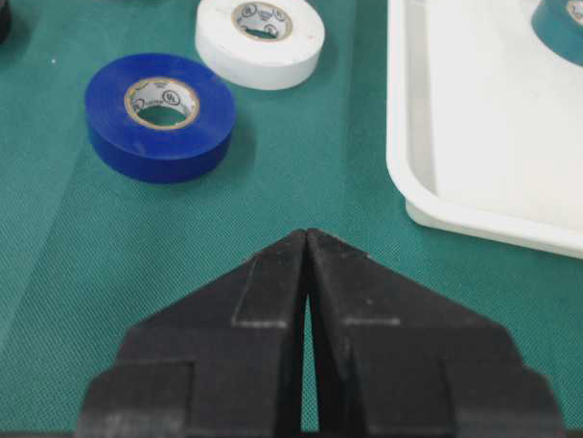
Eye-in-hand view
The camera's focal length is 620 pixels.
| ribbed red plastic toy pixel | Not visible |
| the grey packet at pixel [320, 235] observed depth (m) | No grey packet visible |
| blue roll (x, y) | [161, 115] |
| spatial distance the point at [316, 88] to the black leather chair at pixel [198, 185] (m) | Not in frame |
